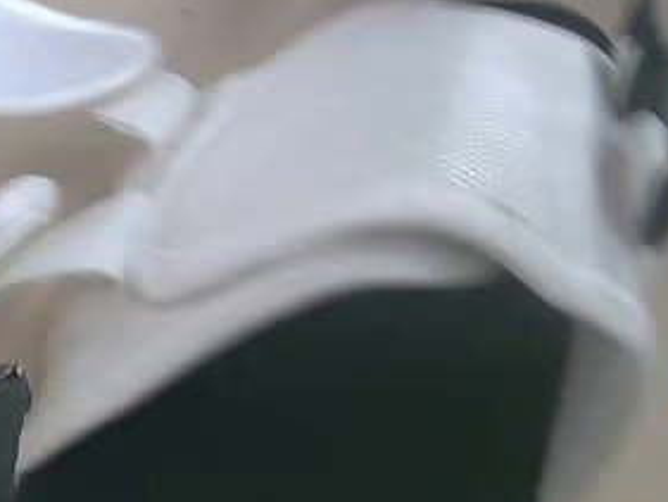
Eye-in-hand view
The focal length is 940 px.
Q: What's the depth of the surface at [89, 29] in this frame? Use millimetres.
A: I'd estimate 202 mm.
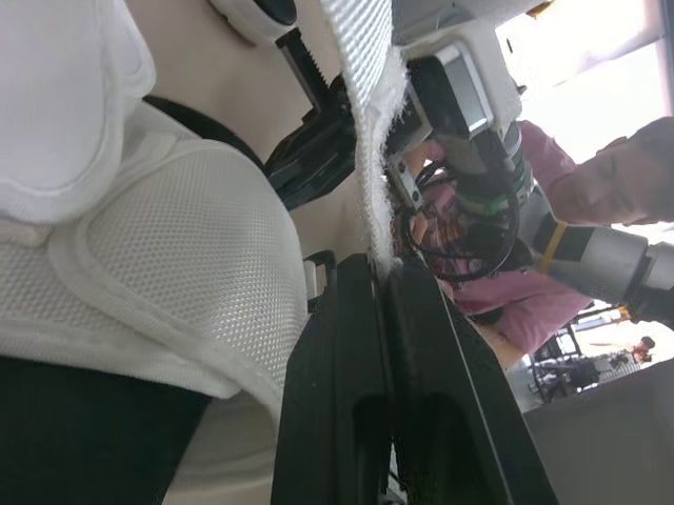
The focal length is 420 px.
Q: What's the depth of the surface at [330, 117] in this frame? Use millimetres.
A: I'd estimate 224 mm.
